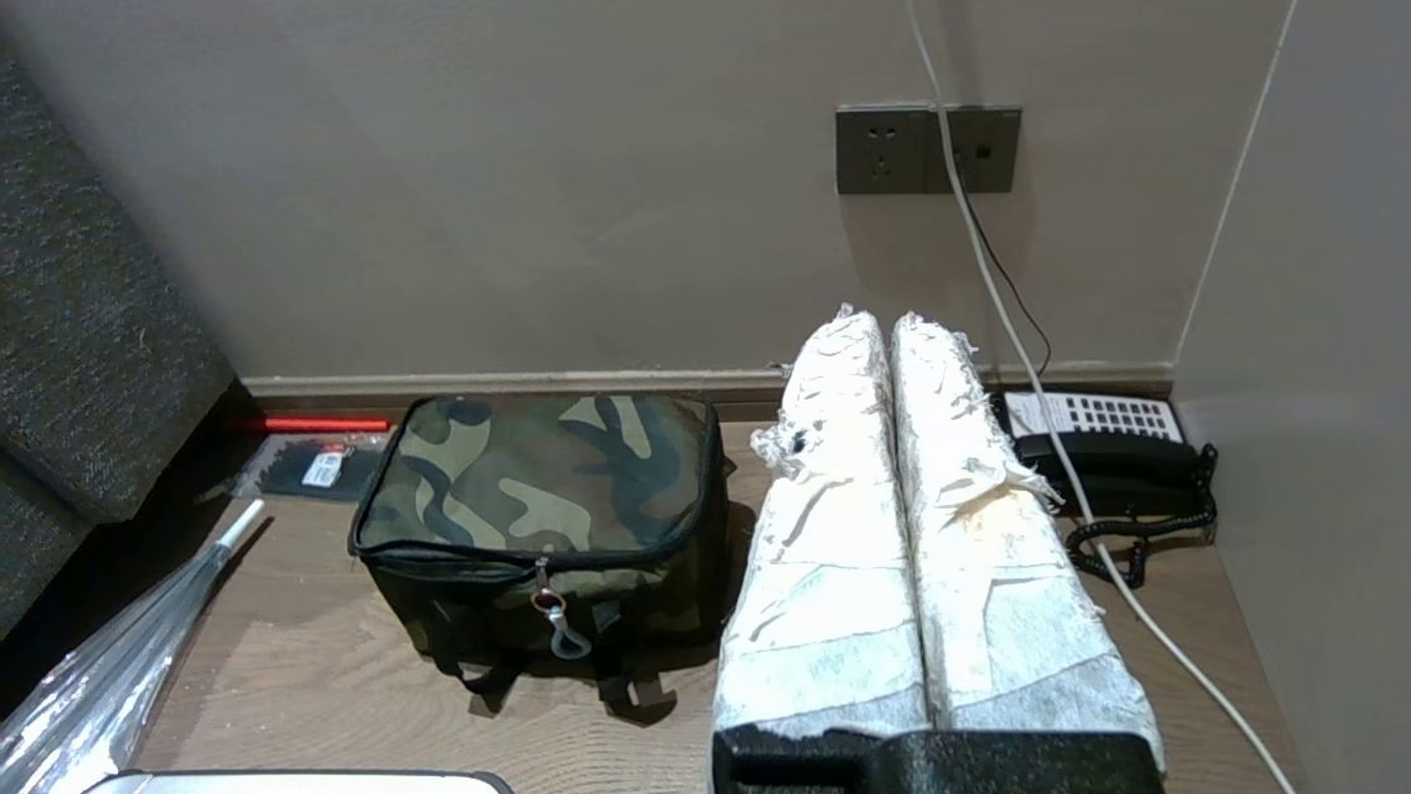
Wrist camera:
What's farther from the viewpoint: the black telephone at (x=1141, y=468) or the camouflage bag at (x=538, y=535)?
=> the black telephone
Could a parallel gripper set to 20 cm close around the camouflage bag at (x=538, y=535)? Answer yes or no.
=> no
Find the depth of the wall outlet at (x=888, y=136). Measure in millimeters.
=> approximately 788 mm
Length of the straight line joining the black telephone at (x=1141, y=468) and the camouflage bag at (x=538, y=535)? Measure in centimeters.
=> approximately 62.0 cm
